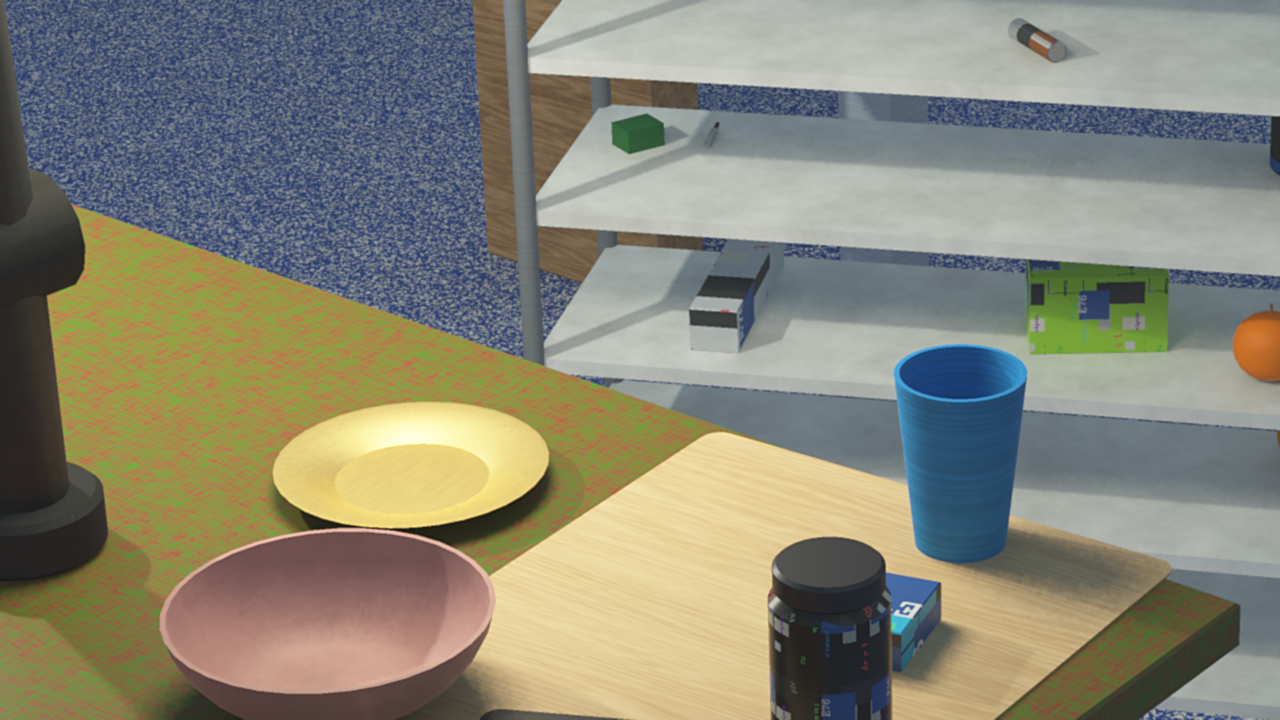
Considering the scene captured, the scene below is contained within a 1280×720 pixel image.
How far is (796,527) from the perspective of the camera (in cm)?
209.6

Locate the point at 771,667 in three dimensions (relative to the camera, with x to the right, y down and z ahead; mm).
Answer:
(65, 151, 1805)

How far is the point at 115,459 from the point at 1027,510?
1175 millimetres

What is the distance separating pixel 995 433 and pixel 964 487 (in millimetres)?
36

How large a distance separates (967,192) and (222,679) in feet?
4.526

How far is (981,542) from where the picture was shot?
6.710 ft

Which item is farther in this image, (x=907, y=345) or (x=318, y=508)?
(x=907, y=345)

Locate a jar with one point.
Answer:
(830, 632)

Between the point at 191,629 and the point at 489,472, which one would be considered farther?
the point at 489,472

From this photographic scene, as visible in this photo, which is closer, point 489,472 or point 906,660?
point 906,660

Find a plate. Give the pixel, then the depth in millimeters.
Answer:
(410, 464), 2180 millimeters

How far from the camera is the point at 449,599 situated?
197.6 centimetres

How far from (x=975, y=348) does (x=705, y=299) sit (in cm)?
112.9

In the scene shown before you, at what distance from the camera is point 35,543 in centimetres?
206.4

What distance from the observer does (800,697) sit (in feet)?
5.878

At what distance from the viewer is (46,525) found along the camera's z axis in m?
2.064

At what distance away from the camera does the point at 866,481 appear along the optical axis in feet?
7.035

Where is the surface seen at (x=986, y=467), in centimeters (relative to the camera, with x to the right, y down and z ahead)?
(19.1, 5.9, 202.0)

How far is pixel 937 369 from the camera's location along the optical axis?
2.062m
